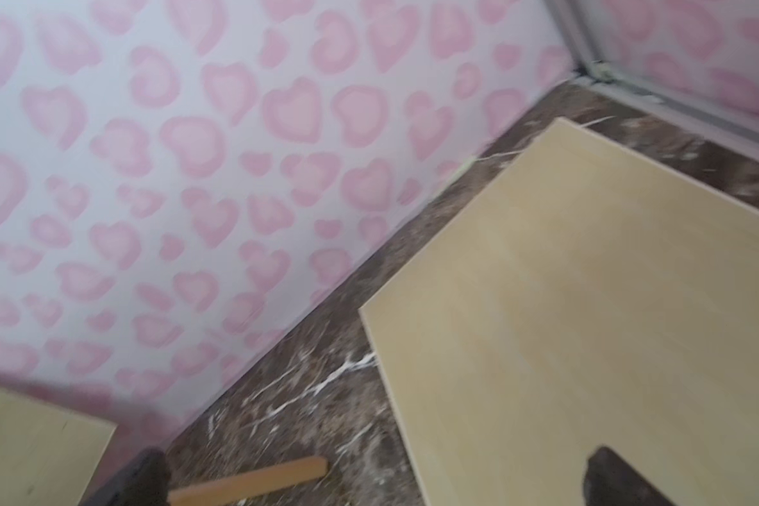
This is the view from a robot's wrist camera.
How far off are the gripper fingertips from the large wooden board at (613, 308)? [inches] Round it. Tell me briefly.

About 11 inches straight-line.

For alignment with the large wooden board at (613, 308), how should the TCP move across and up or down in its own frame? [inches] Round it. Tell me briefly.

It's 7 inches right and 4 inches down.

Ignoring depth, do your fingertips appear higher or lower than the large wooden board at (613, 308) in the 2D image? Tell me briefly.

The fingertips are lower in the 2D image.

